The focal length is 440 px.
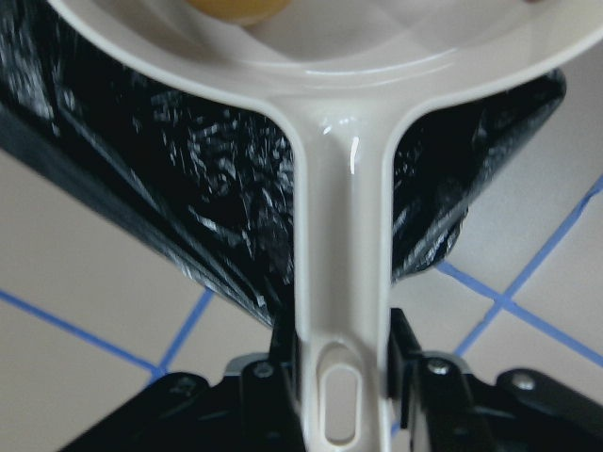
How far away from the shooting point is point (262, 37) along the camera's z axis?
0.180m

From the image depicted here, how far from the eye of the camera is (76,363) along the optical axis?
42.9 centimetres

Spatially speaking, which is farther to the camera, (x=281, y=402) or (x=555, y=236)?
(x=555, y=236)

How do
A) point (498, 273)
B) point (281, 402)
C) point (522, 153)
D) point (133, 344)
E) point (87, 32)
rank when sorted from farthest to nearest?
point (133, 344) > point (498, 273) > point (522, 153) > point (87, 32) > point (281, 402)

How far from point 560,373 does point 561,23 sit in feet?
1.279

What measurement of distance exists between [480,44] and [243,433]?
0.161m

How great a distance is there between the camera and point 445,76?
0.158 meters

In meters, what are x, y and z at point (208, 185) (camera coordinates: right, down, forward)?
(-0.068, -0.026, 0.297)

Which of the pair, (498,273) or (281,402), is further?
(498,273)

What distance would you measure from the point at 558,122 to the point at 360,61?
256 millimetres

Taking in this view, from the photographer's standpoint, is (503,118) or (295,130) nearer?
(295,130)

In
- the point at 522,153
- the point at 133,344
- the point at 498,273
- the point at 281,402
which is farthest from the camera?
the point at 133,344

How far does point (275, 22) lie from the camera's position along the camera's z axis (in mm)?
179

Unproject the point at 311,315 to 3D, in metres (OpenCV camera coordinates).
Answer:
(0.001, 0.030, 0.146)

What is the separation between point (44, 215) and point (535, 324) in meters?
0.457

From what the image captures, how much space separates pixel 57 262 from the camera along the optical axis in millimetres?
399

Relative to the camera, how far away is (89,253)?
0.397m

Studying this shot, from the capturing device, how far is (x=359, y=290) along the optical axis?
0.144 m

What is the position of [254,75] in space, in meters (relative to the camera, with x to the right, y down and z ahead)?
(-0.021, -0.058, 0.172)

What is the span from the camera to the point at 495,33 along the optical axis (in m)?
0.169

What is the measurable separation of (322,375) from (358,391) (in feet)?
0.043

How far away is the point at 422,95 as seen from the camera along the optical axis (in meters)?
0.145

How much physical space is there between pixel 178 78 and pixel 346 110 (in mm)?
54
